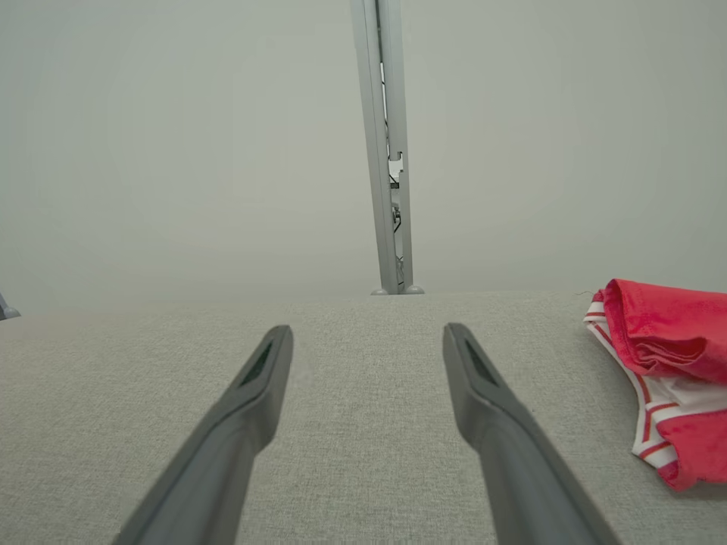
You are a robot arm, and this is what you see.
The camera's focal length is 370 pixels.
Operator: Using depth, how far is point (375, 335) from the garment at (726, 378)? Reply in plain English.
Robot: About 10.0 in apart.
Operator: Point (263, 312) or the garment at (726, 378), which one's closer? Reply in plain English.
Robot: The garment at (726, 378), by the look of it.
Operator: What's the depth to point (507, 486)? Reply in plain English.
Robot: The depth is 2.6 in.
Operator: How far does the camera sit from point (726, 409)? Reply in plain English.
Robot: 8.1 in.
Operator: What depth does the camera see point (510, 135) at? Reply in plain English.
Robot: Somewhere near 24.2 in.
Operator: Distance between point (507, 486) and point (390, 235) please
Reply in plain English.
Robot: Just about 25.7 in.
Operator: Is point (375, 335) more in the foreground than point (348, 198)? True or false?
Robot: true
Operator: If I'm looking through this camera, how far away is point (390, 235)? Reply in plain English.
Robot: 28.0 in or so.
